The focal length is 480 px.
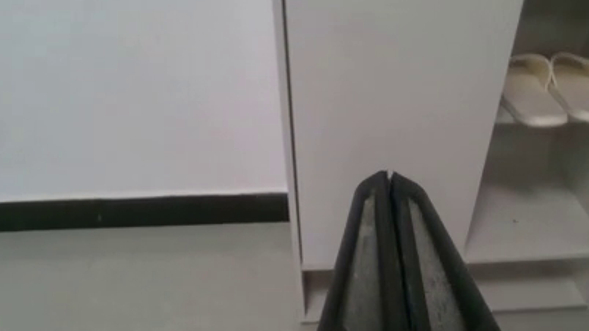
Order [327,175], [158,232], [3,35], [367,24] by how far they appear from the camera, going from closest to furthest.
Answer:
[367,24]
[327,175]
[3,35]
[158,232]

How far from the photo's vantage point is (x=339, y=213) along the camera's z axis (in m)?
0.662

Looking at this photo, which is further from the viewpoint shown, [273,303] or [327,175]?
[273,303]

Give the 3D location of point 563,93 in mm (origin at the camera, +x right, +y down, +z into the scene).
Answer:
(404, -110, 686)

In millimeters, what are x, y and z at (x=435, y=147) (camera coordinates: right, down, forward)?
(185, -24, 610)

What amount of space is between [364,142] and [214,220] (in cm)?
52.8

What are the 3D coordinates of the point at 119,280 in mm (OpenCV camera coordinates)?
(-335, 224, 947)

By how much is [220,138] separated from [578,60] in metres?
0.634

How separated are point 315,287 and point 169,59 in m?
0.474

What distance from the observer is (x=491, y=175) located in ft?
2.978

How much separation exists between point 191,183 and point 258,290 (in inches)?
10.32

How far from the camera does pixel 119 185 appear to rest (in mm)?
1004

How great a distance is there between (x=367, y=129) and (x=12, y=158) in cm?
73.0

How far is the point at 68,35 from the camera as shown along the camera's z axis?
33.08 inches

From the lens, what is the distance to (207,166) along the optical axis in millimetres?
978

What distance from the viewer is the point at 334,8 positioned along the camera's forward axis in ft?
1.657

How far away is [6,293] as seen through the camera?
0.945 metres

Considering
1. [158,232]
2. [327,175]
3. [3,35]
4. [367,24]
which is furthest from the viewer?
[158,232]

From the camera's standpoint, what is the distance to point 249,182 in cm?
99.9

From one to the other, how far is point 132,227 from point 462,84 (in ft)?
2.524

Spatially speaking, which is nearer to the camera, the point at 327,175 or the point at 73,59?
the point at 327,175

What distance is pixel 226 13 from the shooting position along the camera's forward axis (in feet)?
2.665

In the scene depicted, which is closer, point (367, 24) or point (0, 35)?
point (367, 24)
